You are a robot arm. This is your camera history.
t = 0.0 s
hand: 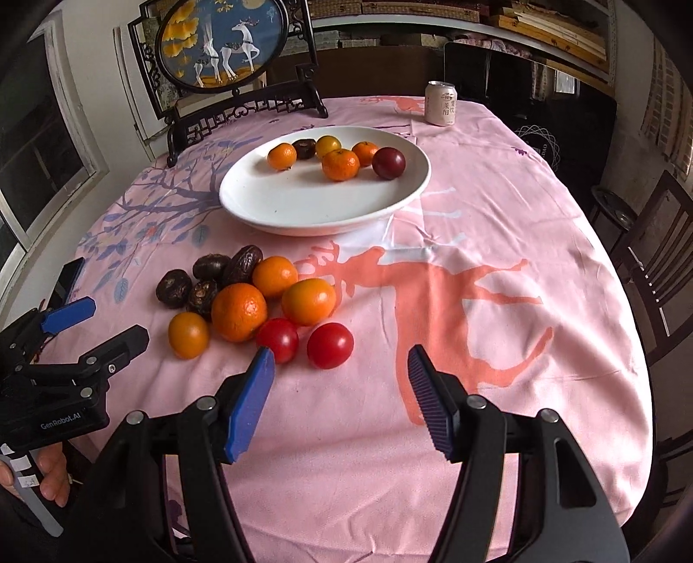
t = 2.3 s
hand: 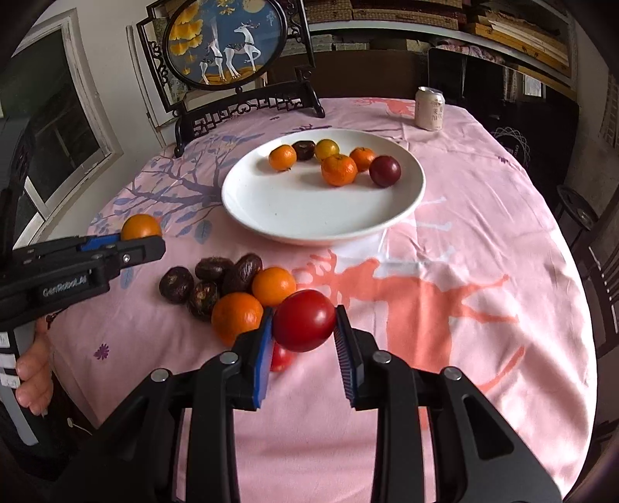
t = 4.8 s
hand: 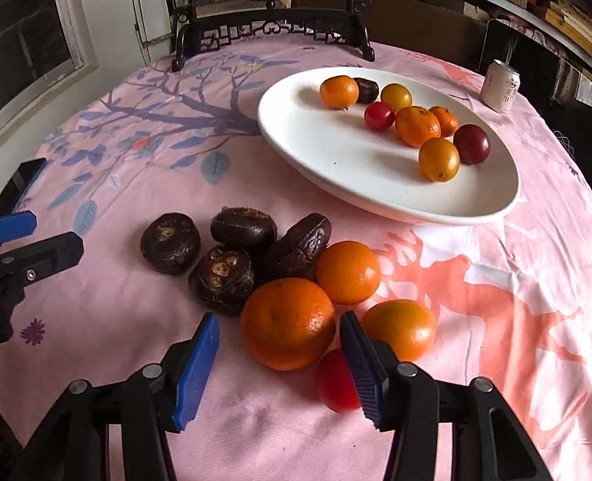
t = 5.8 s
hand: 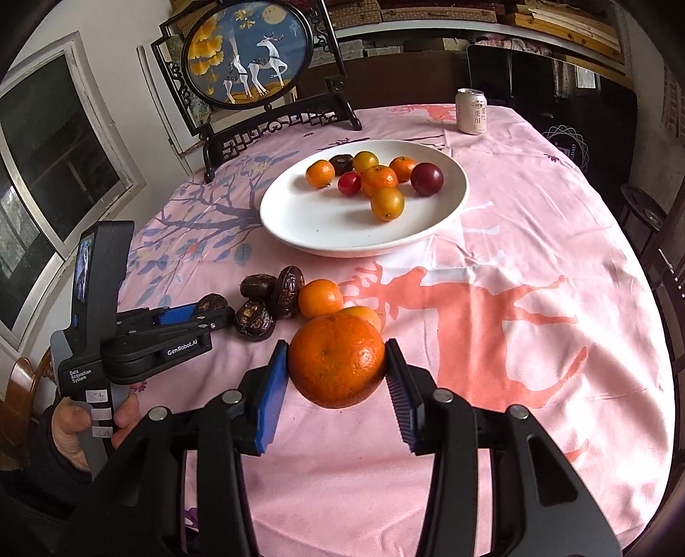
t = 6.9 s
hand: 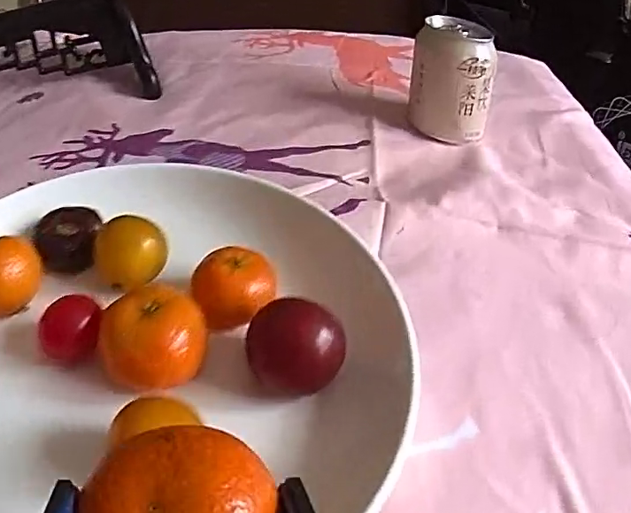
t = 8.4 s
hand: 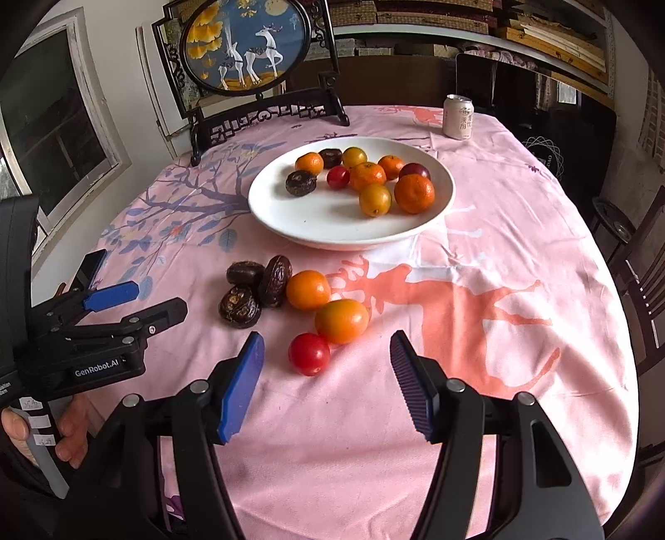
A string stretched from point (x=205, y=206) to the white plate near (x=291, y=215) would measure 17 cm.
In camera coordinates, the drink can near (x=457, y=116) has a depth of 39 cm.
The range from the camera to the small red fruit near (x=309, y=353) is 17 cm.
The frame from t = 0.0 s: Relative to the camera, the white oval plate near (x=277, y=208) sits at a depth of 29 cm.
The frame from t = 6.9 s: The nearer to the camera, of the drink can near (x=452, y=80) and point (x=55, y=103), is the drink can near (x=452, y=80).
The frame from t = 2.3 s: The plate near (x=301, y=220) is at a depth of 27 cm.
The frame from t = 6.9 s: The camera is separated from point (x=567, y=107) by 50 cm.
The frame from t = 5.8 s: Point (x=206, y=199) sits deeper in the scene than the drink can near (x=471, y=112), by 10 cm.
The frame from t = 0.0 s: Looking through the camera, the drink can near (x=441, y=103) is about 40 cm away.
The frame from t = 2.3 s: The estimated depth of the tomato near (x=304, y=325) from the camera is 10 cm.
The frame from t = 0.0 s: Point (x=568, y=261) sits 20 cm from the camera.
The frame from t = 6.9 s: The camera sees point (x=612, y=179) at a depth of 39 cm.
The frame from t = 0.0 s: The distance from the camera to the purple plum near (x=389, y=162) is 29 cm.
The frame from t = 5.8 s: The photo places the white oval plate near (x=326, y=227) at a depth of 30 cm.
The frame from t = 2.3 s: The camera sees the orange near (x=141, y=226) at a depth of 15 cm.
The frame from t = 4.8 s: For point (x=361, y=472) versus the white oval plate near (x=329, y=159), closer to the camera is point (x=361, y=472).
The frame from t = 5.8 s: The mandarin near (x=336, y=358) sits 10 cm from the camera.
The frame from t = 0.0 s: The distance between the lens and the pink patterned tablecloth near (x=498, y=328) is 18 cm.
